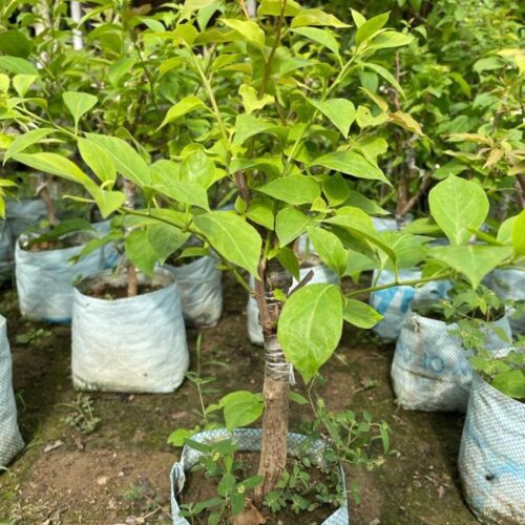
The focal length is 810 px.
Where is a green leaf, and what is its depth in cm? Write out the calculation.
Pixel: (311, 327)
Edges: (305, 381), (321, 284)
Size in pixels = √((321 - 305)² + (381 - 284)²) = 98 px
True size ≈ 10.6 cm
Depth = focal length · true size / size in pixels = 810 · 10.6 / 98 = 87.6 cm
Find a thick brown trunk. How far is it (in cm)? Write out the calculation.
Pixel: (272, 381)
Edges: (259, 505), (272, 261)
Size in pixels = √((272 - 259)² + (505 - 261)²) = 244 px
True size ≈ 34.5 cm
Depth = focal length · true size / size in pixels = 810 · 34.5 / 244 = 114.5 cm
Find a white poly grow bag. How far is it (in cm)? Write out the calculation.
Pixel: (129, 337)
Edges: (72, 345), (185, 330)
Size in pixels = √((185 - 72)² + (345 - 330)²) = 114 px
True size ≈ 22.1 cm
Depth = focal length · true size / size in pixels = 810 · 22.1 / 114 = 157.0 cm
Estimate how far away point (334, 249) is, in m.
0.919
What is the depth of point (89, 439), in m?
1.492
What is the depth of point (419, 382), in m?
1.543
